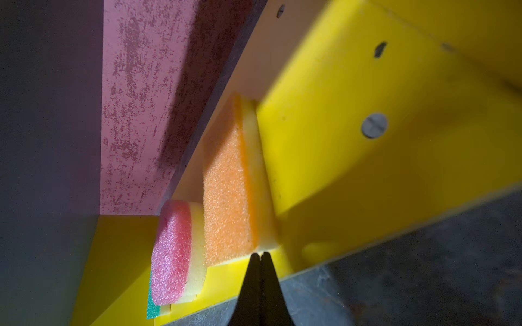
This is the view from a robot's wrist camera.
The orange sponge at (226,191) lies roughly 5 cm from the fingertips.
